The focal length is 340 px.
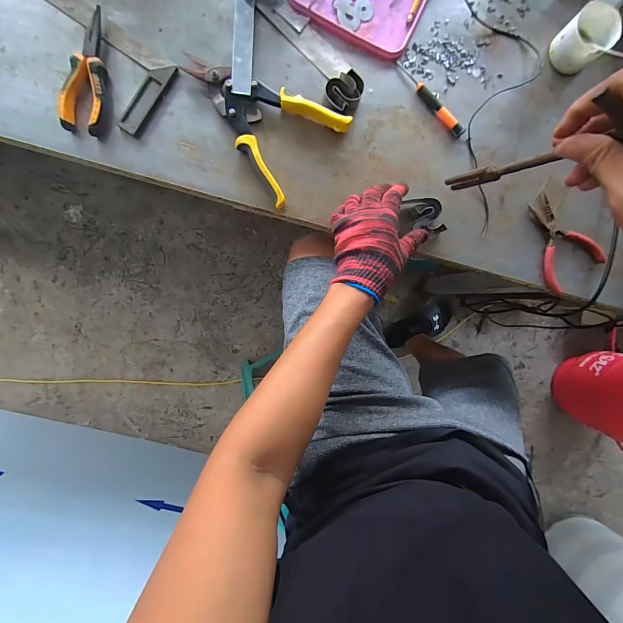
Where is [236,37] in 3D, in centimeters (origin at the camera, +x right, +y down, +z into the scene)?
(-10.1, -37.0, 46.6)

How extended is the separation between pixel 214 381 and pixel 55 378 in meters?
0.538

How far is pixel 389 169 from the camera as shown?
0.501 m

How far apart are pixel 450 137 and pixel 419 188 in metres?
0.094

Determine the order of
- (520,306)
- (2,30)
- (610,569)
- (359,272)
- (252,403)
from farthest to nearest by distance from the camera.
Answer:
(610,569)
(520,306)
(2,30)
(359,272)
(252,403)

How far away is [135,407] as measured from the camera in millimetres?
1222

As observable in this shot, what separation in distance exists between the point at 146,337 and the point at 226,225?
0.495 m

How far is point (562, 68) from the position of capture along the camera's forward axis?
0.503m

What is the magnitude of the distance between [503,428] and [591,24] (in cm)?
62.4

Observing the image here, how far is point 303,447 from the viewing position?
1.182 ft

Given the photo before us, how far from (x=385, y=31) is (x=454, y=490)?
0.629 meters

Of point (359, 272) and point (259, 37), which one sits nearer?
point (359, 272)

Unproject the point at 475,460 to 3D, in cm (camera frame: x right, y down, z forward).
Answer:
(22.7, 20.7, 46.2)

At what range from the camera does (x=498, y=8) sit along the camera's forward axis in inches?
19.96

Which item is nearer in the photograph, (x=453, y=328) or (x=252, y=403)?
(x=252, y=403)

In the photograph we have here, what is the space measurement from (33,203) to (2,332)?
457mm

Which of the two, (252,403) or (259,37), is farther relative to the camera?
(259,37)

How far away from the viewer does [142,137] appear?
478mm

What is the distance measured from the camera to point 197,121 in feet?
1.589

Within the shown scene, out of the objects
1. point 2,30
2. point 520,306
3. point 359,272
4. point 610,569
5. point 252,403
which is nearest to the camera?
point 252,403

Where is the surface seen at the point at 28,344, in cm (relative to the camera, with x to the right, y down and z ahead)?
(-98.8, 11.8, 119.4)

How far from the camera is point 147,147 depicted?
0.481m

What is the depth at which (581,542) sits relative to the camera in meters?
1.244
